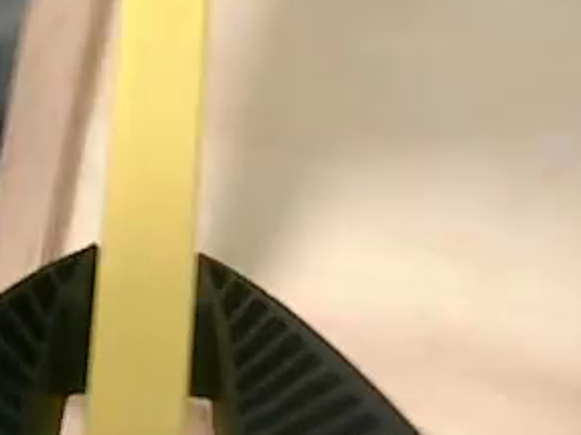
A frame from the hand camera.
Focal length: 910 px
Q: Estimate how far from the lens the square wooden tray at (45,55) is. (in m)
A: It's 0.143 m away.
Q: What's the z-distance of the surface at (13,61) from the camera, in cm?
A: Depth: 14.9 cm.
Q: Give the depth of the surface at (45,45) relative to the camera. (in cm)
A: It's 14.3 cm away.
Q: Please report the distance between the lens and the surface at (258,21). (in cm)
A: The surface at (258,21) sits about 14.4 cm away.
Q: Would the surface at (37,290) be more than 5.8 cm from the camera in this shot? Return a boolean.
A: True
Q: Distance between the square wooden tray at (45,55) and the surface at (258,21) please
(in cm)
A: The distance is about 3.5 cm.
